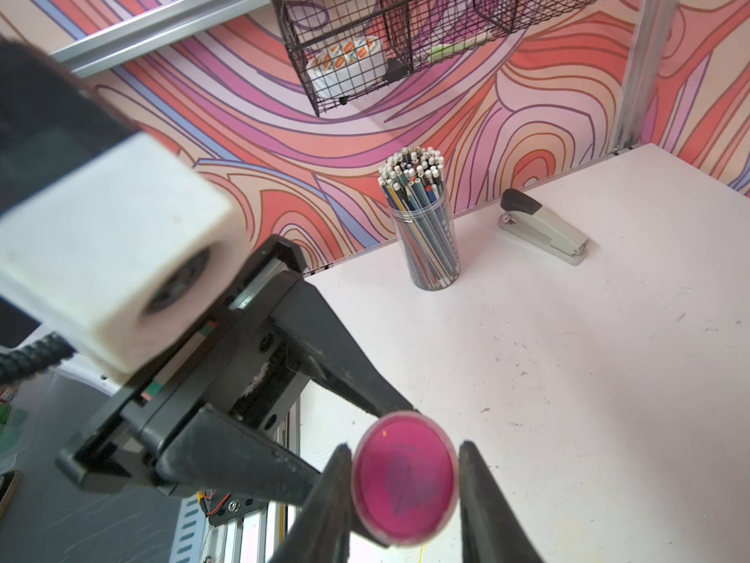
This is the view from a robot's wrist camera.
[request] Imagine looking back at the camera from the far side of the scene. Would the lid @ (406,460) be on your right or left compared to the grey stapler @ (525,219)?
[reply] right
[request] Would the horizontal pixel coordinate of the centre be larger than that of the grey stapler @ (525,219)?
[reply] no
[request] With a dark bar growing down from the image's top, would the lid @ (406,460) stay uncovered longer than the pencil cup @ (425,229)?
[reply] yes
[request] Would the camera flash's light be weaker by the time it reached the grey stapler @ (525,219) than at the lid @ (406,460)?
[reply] yes
